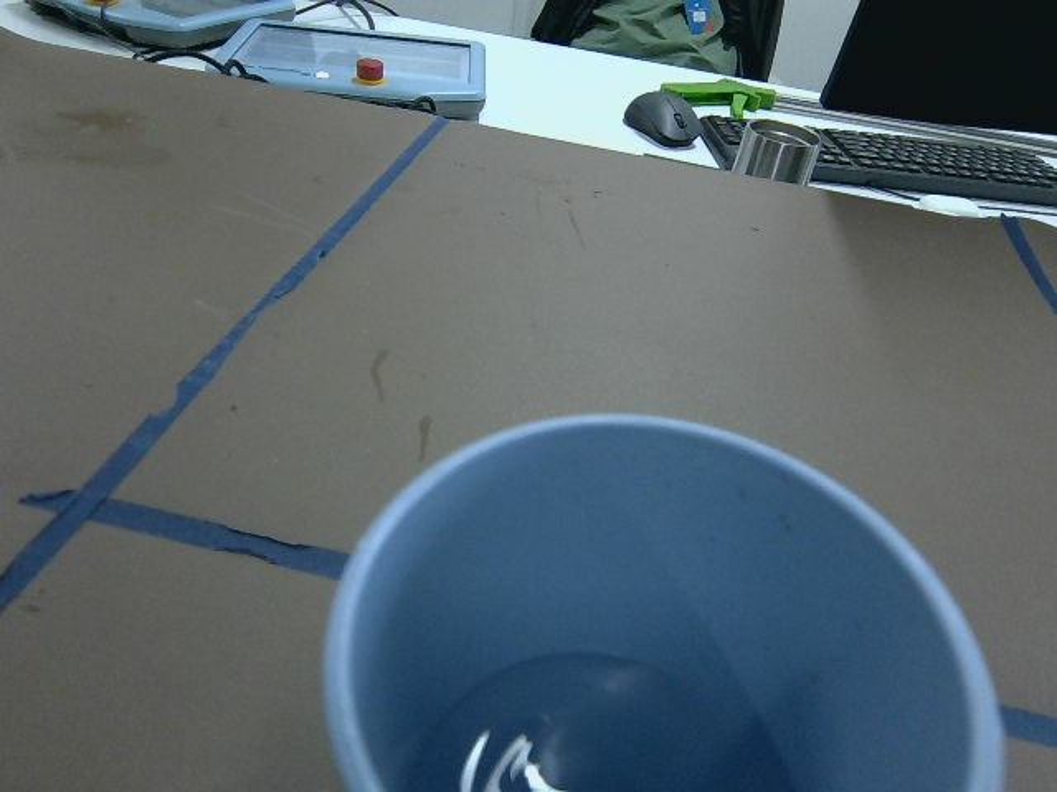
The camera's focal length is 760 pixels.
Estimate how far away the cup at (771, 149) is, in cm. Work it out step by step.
Physical span ≈ 5.6 cm
Opposite edges: (740, 143), (816, 159)
Span in pixels = sqrt((816 - 740)^2 + (159 - 143)^2) = 78 px
Distance = focal length * physical span / span in pixels = 760 * 5.6 / 78 = 54.6 cm
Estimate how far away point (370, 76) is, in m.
0.799
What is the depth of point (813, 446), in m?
0.310
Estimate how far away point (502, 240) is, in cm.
41.7
